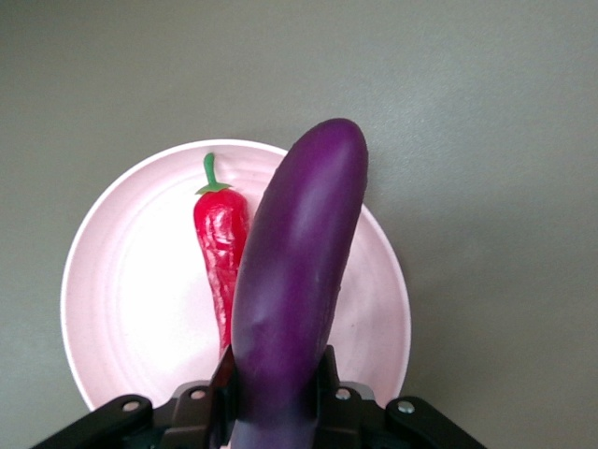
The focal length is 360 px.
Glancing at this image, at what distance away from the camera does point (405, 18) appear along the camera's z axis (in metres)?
0.20

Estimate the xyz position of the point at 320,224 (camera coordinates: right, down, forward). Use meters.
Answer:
(0.006, -0.001, 0.117)

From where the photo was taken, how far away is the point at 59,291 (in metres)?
0.24

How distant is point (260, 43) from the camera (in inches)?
8.19

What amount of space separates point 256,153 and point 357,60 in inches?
3.08

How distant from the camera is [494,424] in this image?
0.20 m

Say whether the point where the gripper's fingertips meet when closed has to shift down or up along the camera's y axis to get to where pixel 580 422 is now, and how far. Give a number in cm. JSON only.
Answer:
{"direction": "down", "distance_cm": 4.4}

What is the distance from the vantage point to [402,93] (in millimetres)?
199

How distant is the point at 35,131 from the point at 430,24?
0.821 ft

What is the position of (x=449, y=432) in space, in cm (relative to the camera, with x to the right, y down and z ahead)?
(4.0, 5.5, 9.7)

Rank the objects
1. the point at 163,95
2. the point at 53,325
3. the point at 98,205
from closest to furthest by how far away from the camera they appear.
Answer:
the point at 98,205 < the point at 163,95 < the point at 53,325

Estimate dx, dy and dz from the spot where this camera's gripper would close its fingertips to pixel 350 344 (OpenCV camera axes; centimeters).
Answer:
(3.8, 0.4, 4.2)

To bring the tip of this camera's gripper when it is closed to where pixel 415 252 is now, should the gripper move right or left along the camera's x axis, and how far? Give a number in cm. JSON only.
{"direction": "right", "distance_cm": 7.4}

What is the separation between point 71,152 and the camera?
0.23 metres

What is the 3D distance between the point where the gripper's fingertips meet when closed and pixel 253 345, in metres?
0.05

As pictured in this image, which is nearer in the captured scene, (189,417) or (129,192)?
(189,417)

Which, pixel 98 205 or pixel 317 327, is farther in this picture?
pixel 98 205

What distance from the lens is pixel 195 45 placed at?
21.4 centimetres

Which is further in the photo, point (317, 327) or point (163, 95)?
point (163, 95)

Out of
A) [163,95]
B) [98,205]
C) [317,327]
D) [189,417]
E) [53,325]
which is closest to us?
[189,417]

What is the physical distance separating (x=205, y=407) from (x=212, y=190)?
0.11 meters

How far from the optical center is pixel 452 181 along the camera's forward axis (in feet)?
0.65

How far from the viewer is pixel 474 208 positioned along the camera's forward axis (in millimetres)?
198

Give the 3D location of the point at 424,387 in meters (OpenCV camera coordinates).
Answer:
(0.072, 0.093, 0.210)

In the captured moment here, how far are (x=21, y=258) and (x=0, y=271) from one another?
0.062 feet

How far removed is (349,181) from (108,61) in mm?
192
